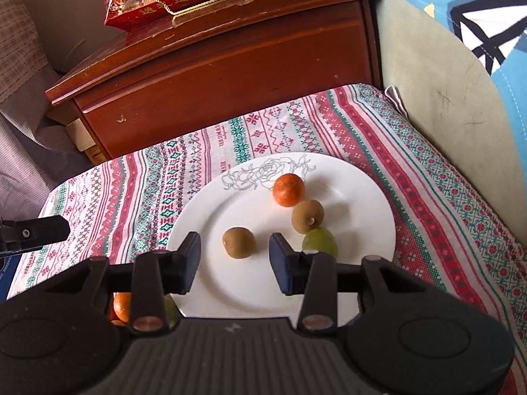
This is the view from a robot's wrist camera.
Teleop here, how wide is the orange at (289, 188) so I can set the jaws? Report lengths in mm. Format: JSON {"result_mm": 30}
Which is the more distant of the green fruit at (318, 240) and the orange at (289, 188)? Format: JSON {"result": "orange"}
Find the real distance, not the image one, between the brown fruit at (308, 214) and the green fruit at (318, 240). Report lengths in mm. Format: JSON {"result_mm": 29}
